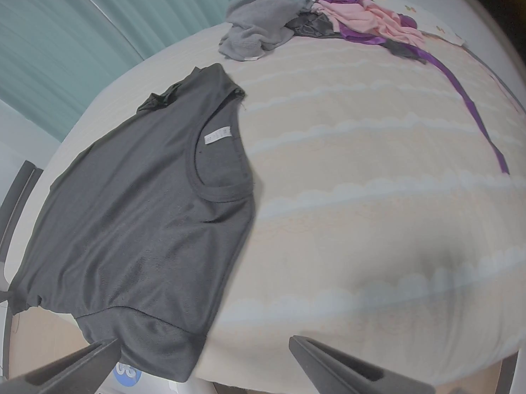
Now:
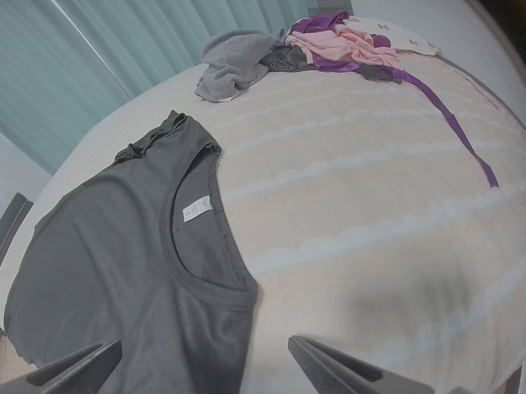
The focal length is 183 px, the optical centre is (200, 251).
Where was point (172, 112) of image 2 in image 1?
[196, 69]
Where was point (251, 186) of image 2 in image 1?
[282, 136]
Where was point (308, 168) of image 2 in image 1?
[337, 125]
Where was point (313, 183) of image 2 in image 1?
[342, 137]
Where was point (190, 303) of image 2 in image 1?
[224, 237]
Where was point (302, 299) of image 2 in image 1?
[333, 234]
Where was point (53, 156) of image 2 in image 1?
[62, 121]
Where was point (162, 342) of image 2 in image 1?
[195, 275]
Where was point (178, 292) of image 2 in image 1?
[211, 228]
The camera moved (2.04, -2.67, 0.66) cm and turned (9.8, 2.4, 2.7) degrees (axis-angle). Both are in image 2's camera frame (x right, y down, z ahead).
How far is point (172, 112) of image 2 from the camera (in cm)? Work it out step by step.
Match in image 1: (196, 69)
Lens distortion: too large to triangulate
Depth ≈ 32.2 cm
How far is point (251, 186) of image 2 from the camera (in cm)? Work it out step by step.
Match in image 1: (282, 136)
Lens distortion: too large to triangulate
Depth ≈ 16.4 cm
